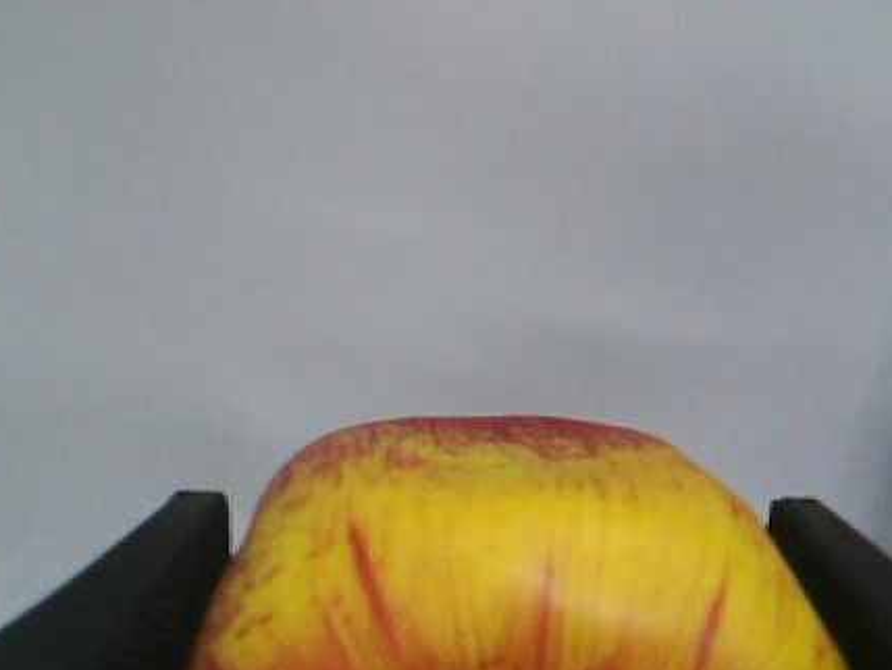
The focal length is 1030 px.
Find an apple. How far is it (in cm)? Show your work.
Position in the image: (502, 631)
Edge pixels: (204, 630), (824, 630)
Apparent size = 824 - 204 = 620 px
Physical size ≈ 5.2 cm
Distance = focal length · physical size / apparent size = 1030 · 5.2 / 620 = 8.6 cm
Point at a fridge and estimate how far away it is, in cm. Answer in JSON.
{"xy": [757, 157], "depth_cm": 18.8}
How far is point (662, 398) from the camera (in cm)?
20.9
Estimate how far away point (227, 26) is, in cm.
17.9
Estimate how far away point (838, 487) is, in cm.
22.0
